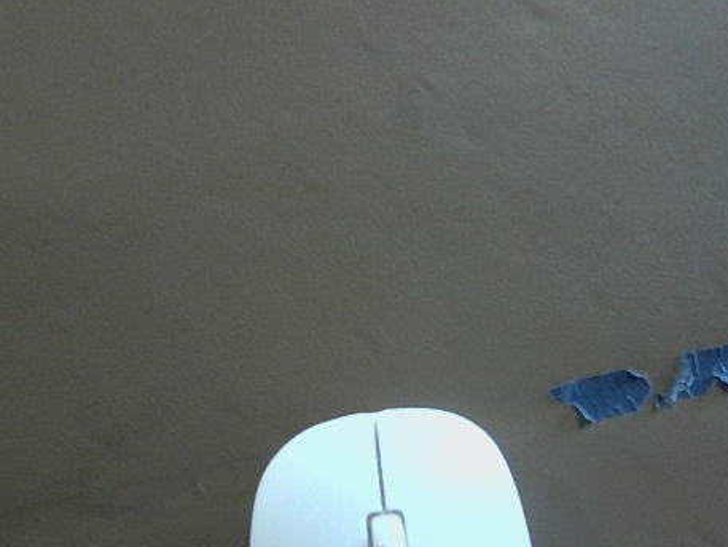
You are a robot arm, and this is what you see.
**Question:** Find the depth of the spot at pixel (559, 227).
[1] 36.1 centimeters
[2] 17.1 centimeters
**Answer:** [2]

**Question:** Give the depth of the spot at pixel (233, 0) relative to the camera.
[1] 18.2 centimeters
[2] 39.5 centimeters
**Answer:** [1]

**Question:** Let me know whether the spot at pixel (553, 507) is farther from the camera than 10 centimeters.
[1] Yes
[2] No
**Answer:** [1]

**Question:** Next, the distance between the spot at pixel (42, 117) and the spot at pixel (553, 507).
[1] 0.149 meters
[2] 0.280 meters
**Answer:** [1]

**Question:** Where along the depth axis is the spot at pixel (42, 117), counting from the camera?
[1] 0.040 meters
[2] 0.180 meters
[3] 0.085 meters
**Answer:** [2]

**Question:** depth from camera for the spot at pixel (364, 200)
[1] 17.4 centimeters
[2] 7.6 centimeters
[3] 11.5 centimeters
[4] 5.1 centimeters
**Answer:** [1]

